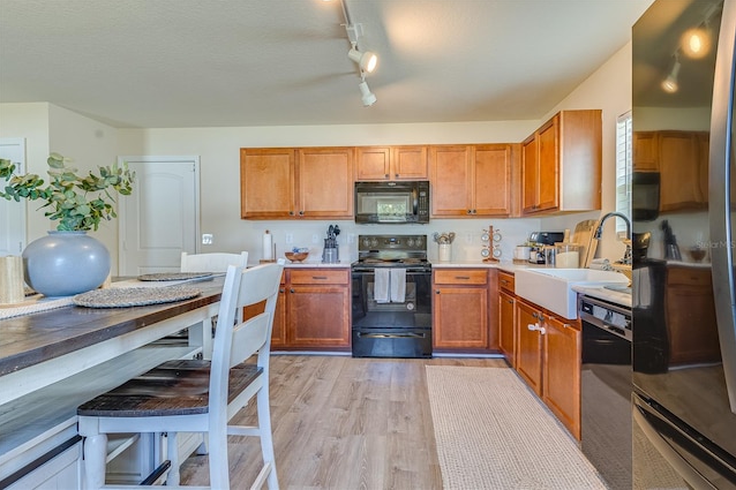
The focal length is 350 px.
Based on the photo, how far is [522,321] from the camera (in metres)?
2.62

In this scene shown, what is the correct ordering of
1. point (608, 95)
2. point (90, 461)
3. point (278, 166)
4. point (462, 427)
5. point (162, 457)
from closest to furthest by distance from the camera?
point (90, 461), point (162, 457), point (462, 427), point (608, 95), point (278, 166)

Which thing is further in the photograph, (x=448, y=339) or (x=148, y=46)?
(x=448, y=339)

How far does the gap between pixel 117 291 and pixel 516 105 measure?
3431 millimetres

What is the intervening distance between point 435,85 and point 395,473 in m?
2.71

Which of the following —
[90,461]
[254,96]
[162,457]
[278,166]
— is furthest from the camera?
[278,166]

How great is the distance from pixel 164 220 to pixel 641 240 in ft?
14.4

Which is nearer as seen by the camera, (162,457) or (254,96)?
(162,457)

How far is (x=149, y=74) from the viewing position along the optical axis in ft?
8.86

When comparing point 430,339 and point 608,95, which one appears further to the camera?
point 430,339

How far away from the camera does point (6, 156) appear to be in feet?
10.9

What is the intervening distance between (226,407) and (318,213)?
107 inches

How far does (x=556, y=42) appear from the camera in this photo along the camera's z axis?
7.32 feet

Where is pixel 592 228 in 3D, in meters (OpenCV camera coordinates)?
(1.71, -0.12, 2.69)

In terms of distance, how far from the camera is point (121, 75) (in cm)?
272

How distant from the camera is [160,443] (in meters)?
1.42

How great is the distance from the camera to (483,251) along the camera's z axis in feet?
12.6

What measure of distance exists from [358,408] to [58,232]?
187 cm

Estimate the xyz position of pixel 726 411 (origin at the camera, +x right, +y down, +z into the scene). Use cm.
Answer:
(71, 33, 70)

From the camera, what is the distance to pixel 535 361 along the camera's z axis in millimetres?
2351

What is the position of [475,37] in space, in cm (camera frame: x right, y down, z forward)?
(67, -129, 219)

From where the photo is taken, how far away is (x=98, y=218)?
1358 mm

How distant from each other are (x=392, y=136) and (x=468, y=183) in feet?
3.23
